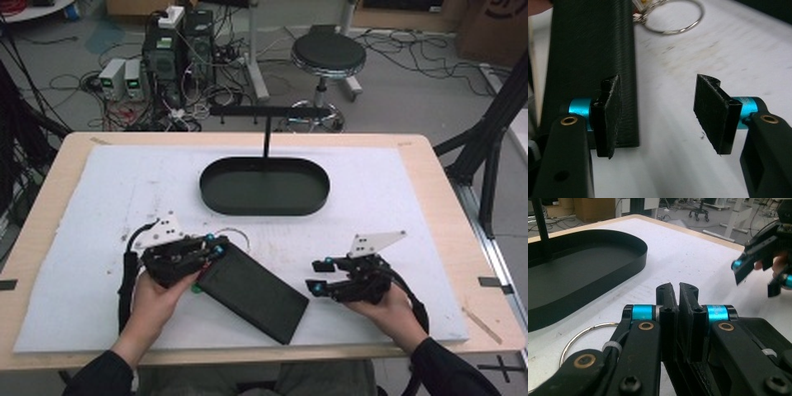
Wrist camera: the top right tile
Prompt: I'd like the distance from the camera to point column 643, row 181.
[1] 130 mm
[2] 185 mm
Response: 1

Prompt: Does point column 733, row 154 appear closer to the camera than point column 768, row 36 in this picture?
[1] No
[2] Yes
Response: 2

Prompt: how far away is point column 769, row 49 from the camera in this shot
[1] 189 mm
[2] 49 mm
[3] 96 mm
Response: 1

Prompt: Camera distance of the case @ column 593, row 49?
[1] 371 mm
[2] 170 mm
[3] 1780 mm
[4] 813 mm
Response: 2

